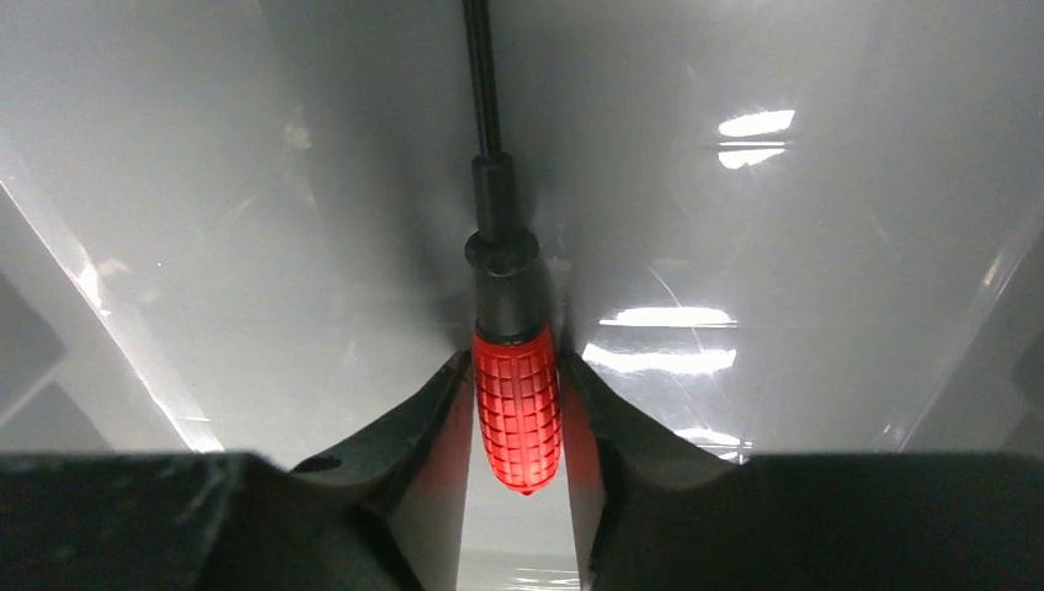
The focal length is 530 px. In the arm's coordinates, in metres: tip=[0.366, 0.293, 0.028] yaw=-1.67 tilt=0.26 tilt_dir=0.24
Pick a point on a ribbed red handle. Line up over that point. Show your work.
Ribbed red handle: pixel (517, 413)
Where the gripper would land: (515, 362)
Error right in the picture ≈ 0.003 m
Error up in the picture ≈ -0.006 m
Picture right, in the arm's axes = (cos(yaw), sin(yaw)) = (cos(-1.67), sin(-1.67)) = (-0.099, -0.995)
Picture up, in the arm's axes = (-sin(yaw), cos(yaw)) = (0.995, -0.099)
Move = error right · picture right + error up · picture up = 0.003 · (-0.099, -0.995) + (-0.006) · (0.995, -0.099) = (-0.006, -0.002) m
Goal = tip + move = (0.366, 0.293) + (-0.006, -0.002) = (0.360, 0.291) m
Length of the move = √((-0.006)² + (-0.002)²) = 0.006 m
Lined up already (within 0.02 m)? 0.006 < 0.02, so yes
